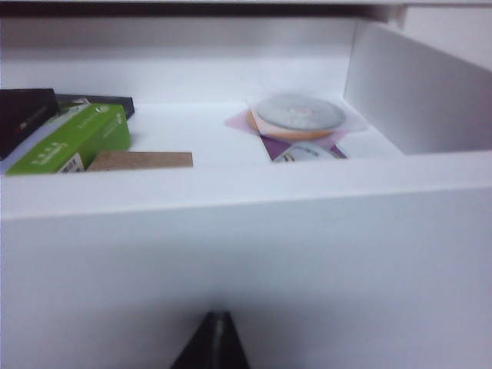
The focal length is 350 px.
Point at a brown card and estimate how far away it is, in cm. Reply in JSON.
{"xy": [139, 161], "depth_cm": 29.0}
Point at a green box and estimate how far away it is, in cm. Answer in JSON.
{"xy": [78, 138], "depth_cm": 28.2}
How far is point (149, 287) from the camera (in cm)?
8.9
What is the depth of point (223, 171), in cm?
8.6
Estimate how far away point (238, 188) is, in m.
0.08
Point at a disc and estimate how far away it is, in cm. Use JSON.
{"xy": [300, 114], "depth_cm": 47.5}
